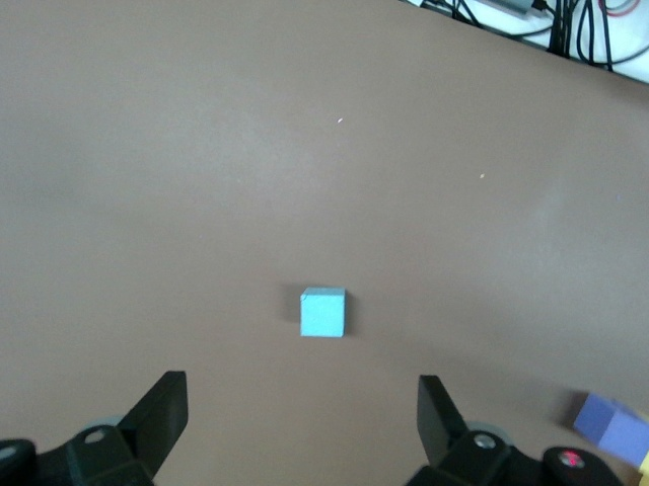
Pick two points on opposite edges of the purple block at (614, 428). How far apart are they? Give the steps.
Physical size ≈ 6.7 cm
Opposite edges: (604, 449), (626, 407)
Size in pixels = √((626 - 604)² + (449 - 407)²) = 47 px
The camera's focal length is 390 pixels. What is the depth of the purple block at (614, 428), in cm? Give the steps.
Depth = focal length × physical size / size in pixels = 390 × 6.7 / 47 = 55.6 cm
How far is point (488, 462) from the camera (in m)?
0.097
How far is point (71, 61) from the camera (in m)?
0.619
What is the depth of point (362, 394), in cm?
61.9
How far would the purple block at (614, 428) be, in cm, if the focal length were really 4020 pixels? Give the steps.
Depth = focal length × physical size / size in pixels = 4020 × 6.7 / 47 = 573.1 cm
